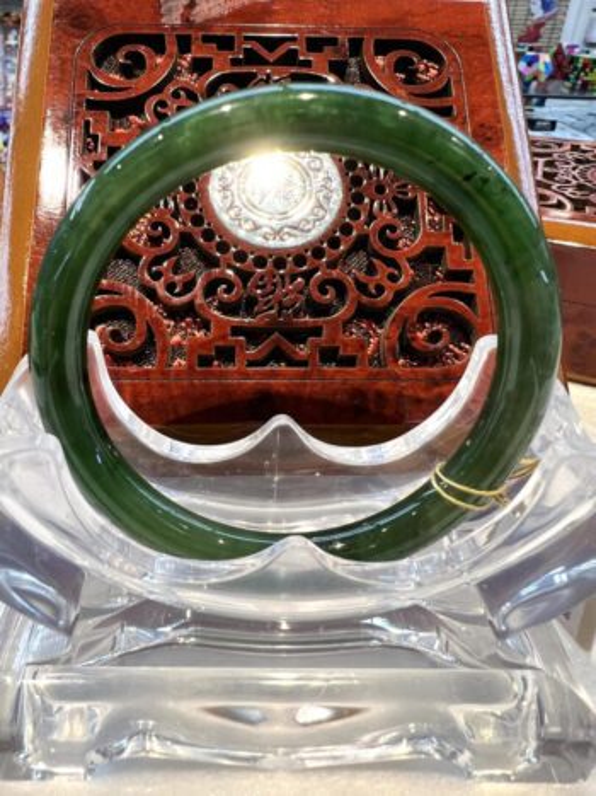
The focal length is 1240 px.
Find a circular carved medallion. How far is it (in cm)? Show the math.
Pixel: (278, 198)
Edges: (212, 201), (343, 193)
Span in the image = √((343 - 212)² + (201 - 193)²) = 131 px
True span ≈ 2.5 cm
Depth = focal length × true span / span in the image = 1240 × 2.5 / 131 = 23.7 cm
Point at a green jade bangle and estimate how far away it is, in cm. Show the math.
Pixel: (338, 135)
Edges: (31, 340), (552, 268)
Span in the image = √((552 - 31)² + (340 - 268)²) = 526 px
True span ≈ 7.6 cm
Depth = focal length × true span / span in the image = 1240 × 7.6 / 526 = 17.9 cm
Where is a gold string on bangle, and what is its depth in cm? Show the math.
Pixel: (479, 493)
Edges: (438, 493), (533, 471)
Span in the image = √((533 - 438)² + (493 - 471)²) = 98 px
True span ≈ 1.5 cm
Depth = focal length × true span / span in the image = 1240 × 1.5 / 98 = 19.0 cm
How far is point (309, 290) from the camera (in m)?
0.239
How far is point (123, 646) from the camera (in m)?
0.187
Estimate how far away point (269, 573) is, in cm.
17.5
